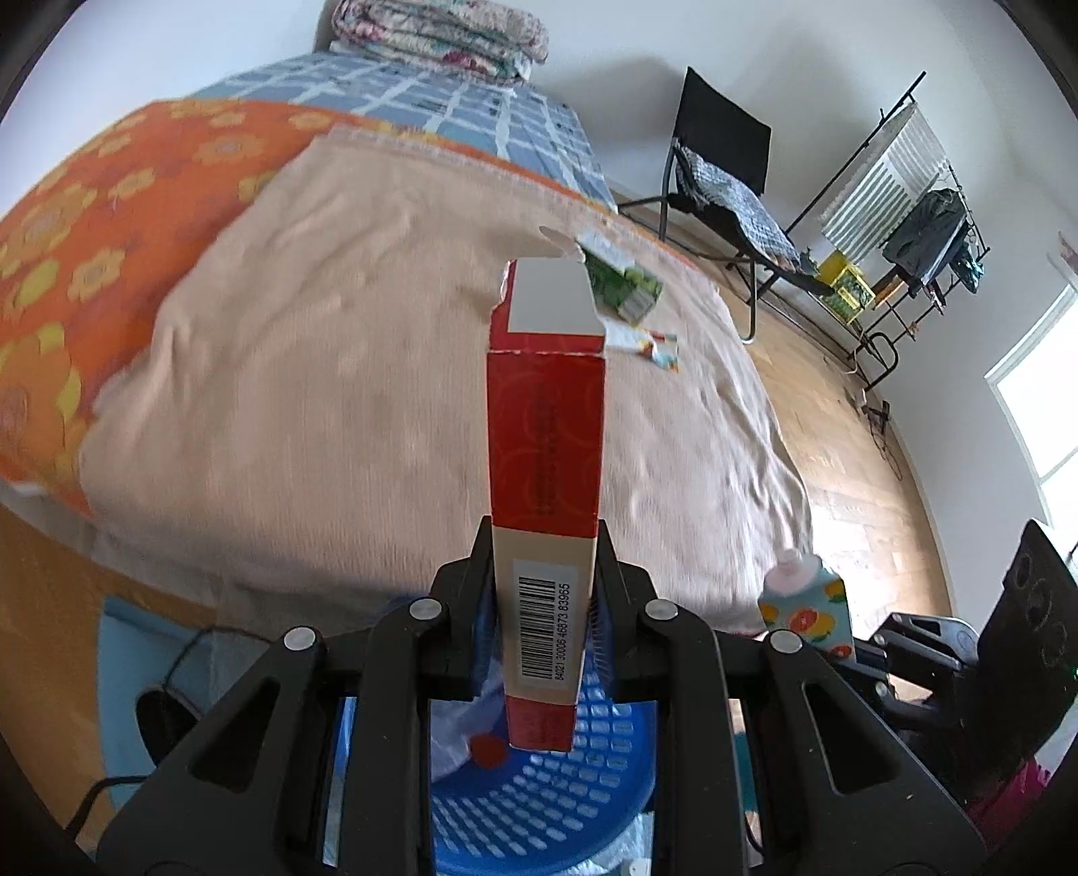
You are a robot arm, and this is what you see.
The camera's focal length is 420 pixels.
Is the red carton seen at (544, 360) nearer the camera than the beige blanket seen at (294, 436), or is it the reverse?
red carton
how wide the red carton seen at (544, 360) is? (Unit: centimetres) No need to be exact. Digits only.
2
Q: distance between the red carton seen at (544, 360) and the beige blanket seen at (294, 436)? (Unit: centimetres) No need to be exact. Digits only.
20
